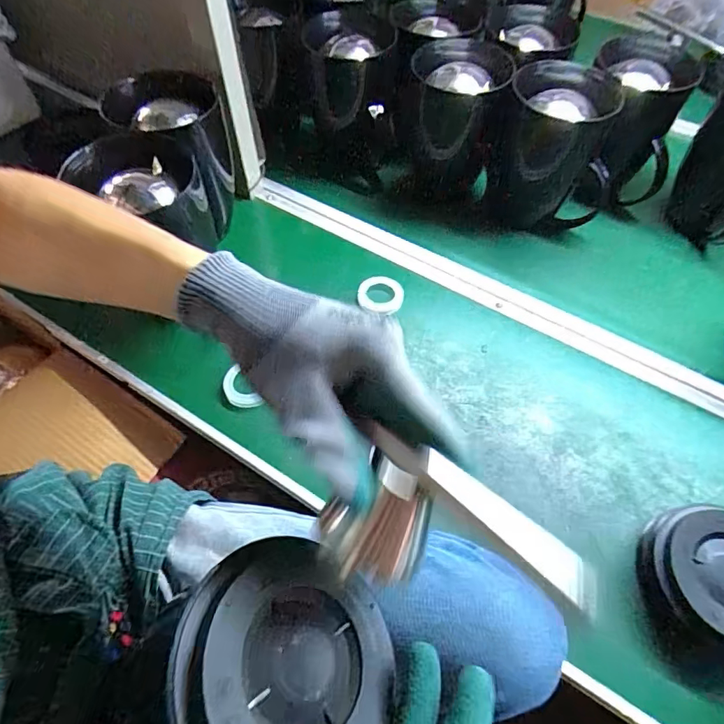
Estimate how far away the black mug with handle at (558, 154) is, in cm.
68.7
